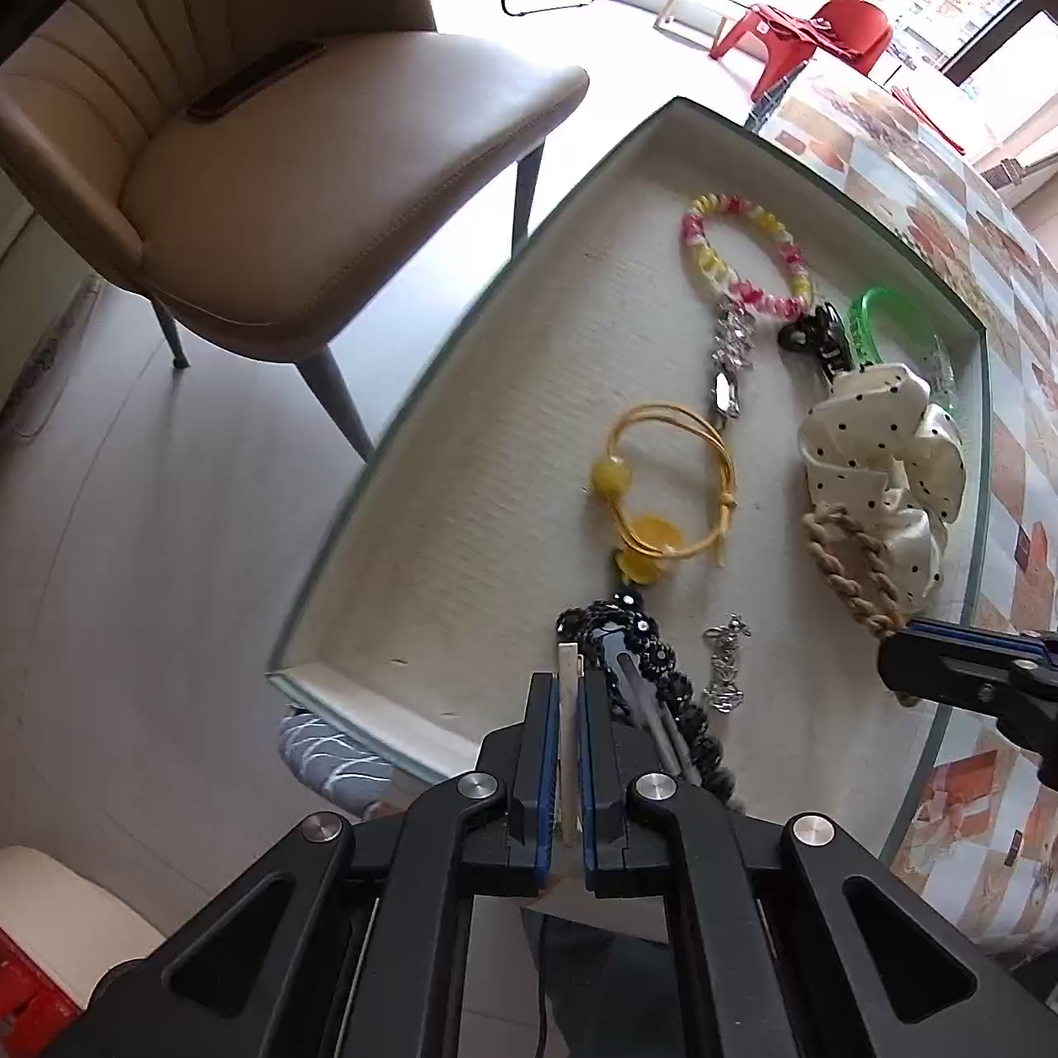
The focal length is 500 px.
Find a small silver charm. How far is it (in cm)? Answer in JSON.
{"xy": [720, 693], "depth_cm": 15.9}
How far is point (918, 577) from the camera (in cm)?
15.2
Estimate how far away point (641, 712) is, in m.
0.127
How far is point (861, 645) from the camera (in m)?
0.175
